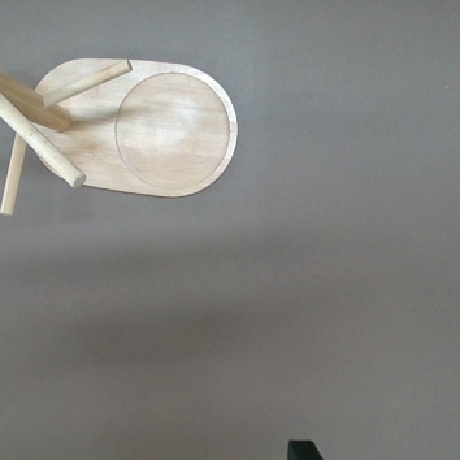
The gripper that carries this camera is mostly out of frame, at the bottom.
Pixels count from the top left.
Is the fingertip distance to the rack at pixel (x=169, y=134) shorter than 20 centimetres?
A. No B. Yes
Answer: A
